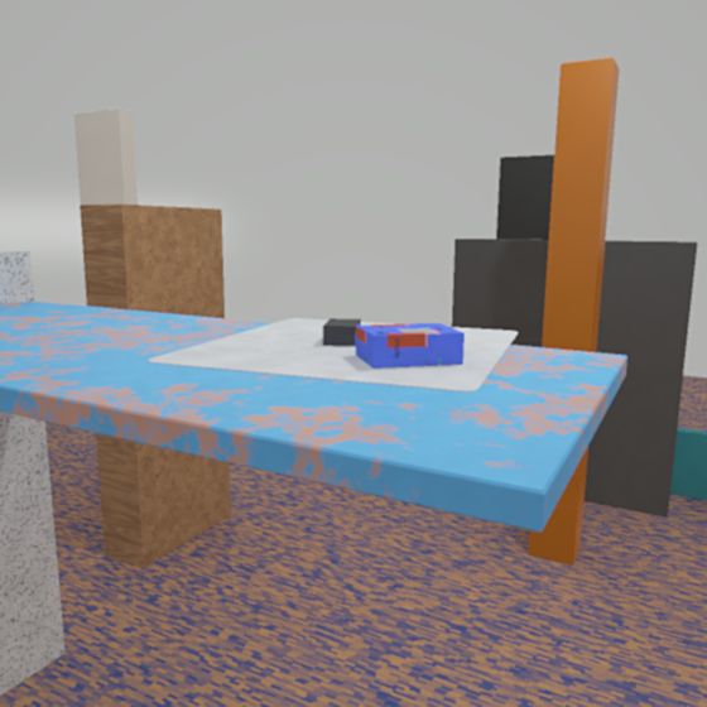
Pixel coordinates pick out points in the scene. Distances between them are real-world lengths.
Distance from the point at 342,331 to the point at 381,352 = 5.8 inches
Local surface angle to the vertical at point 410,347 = 0°
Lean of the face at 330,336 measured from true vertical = 0°
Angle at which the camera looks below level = 11°
